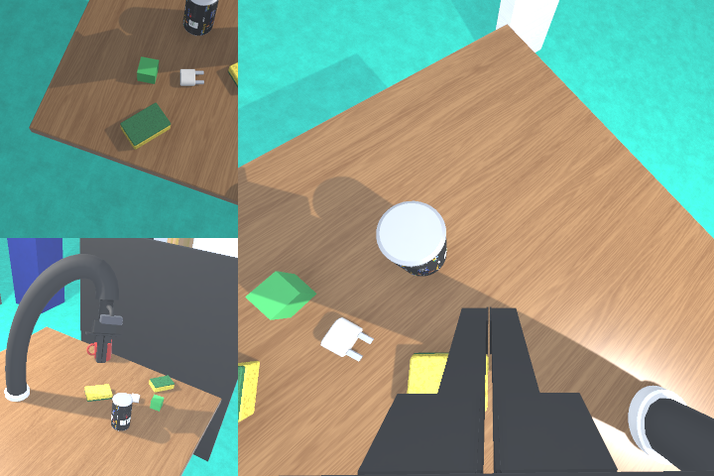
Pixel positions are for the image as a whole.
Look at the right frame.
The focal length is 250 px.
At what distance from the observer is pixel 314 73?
4.009 ft

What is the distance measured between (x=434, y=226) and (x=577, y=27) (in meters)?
1.92

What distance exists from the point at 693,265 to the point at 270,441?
25.23 inches

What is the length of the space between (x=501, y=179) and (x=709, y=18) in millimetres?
2563

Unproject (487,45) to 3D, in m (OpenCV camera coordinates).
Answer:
(0.025, -0.361, 0.466)

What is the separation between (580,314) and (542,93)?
39.6 cm

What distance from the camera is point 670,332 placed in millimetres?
372

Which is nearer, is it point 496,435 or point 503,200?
point 496,435

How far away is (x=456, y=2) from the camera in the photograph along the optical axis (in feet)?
4.69

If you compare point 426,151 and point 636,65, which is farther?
point 636,65

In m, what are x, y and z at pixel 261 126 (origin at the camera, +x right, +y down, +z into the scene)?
(-0.908, -0.476, 1.135)

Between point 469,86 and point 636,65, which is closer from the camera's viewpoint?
point 469,86

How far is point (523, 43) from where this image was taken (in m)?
0.48

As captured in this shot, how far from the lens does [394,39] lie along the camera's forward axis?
4.329 feet

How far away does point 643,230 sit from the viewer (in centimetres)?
41.0

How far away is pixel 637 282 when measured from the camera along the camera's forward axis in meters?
0.39

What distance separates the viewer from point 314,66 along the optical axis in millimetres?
1230

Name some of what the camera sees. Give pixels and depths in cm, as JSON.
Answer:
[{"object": "can", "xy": [412, 237], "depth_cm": 24.4}, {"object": "plug", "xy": [344, 338], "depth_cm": 30.9}, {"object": "cube", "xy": [281, 296], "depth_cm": 29.8}]
